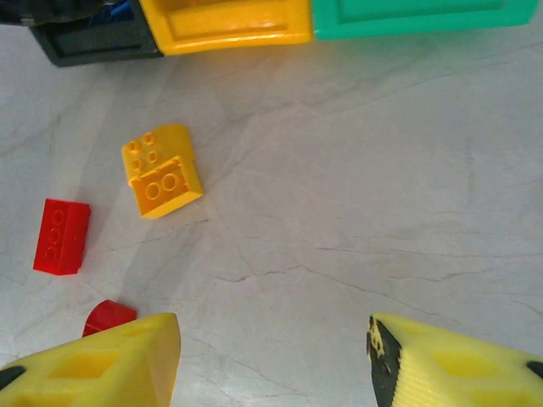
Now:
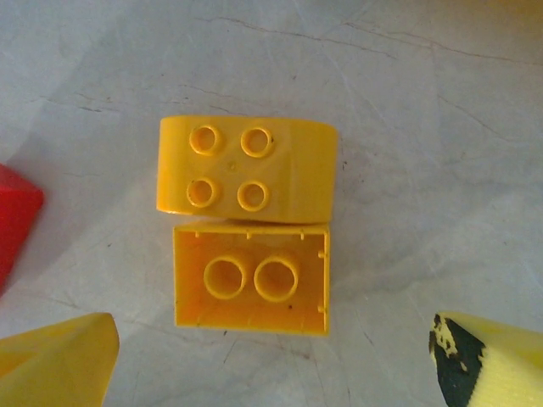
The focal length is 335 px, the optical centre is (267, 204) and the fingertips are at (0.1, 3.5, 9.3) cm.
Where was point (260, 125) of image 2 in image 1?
[148, 132]
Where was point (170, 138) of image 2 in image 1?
[123, 153]
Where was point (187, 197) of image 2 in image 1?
[132, 168]
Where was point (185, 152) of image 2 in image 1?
[128, 154]
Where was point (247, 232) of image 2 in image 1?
[154, 170]
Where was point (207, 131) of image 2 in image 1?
[133, 143]
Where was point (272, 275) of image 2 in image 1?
[167, 181]
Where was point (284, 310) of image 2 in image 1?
[175, 191]
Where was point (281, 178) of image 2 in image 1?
[159, 146]
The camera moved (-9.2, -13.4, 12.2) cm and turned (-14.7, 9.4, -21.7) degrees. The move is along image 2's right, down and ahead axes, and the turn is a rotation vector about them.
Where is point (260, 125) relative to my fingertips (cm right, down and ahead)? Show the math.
Match in image 1: (148, 132)
Lens distortion: small
Corrected for the turn = (148, 132) rotated by (14.7, -9.4, 21.7) degrees = (125, -33)
Disparity in y = -33 - 125 = -158 px
Pixels from centre = -33 - 204 = -237 px
Depth = (focal length · move down - pixels from centre · move ahead) / disparity = (335 · (-13.4) - (-237) · 12.2) / (-158) = (-4489 - (-2891.4)) / (-158) = -1597.6 / (-158) = 10.1 cm
Right of the camera = (x - centre x) · depth / focal length = (260 - 267) · 10.1 / 335 = -0.2 cm
Down from the camera = (y - centre y) · depth / focal length = (125 - 204) · 10.1 / 335 = -2.4 cm
Offset = (right, down, depth) - fingertips = (-0.2, -2.4, 10.1) - (0.1, 3.5, 9.3) = (-0.3, -5.9, 0.8) cm
Between the fingers? no
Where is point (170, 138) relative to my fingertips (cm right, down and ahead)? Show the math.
Match in image 1: (123, 153)
Lens distortion: small
Corrected for the turn = (123, 153) rotated by (14.7, -9.4, 21.7) degrees = (88, -22)
Disparity in y = -22 - 138 = -160 px
Pixels from centre = -22 - 204 = -226 px
Depth = (focal length · move down - pixels from centre · move ahead) / disparity = (335 · (-13.4) - (-226) · 12.2) / (-160) = (-4489 - (-2757.2)) / (-160) = -1731.8 / (-160) = 10.8 cm
Right of the camera = (x - centre x) · depth / focal length = (170 - 267) · 10.8 / 335 = -3.1 cm
Down from the camera = (y - centre y) · depth / focal length = (138 - 204) · 10.8 / 335 = -2.1 cm
Offset = (right, down, depth) - fingertips = (-3.1, -2.1, 10.8) - (0.1, 3.5, 9.3) = (-3.2, -5.6, 1.5) cm
Between the fingers? no
